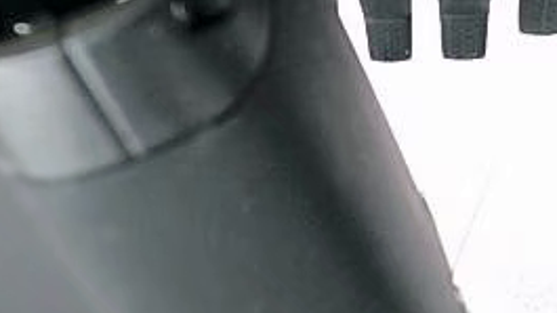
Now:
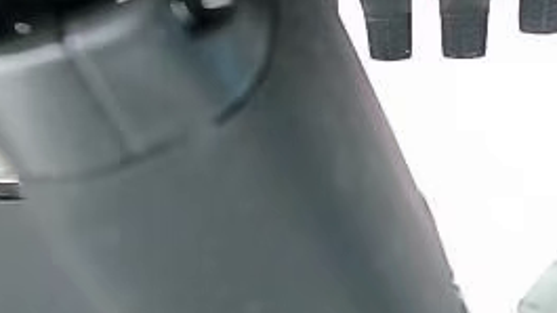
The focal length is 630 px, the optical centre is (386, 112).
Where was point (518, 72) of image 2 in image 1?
out of view
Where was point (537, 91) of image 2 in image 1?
out of view
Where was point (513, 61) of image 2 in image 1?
out of view
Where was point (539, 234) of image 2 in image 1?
out of view
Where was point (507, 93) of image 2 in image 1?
out of view
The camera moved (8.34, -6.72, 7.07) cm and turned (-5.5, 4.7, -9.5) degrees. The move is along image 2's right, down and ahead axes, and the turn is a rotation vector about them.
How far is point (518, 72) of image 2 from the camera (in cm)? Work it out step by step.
Match in image 1: out of view, so can't triangulate
Estimated depth: about 49.9 cm
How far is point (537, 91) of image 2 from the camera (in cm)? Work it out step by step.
Match in image 1: out of view, so can't triangulate
Estimated depth: about 48.9 cm
